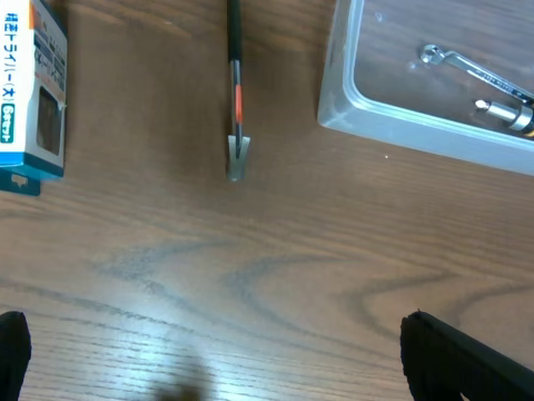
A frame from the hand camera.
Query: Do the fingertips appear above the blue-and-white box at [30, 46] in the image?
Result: no
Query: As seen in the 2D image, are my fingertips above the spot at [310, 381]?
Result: yes
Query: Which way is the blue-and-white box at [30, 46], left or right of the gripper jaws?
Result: left
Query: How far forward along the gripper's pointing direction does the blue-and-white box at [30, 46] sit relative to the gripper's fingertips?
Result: 20.0 centimeters
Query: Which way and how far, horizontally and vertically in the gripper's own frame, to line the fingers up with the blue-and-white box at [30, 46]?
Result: 13.8 centimeters left; 5.9 centimeters up
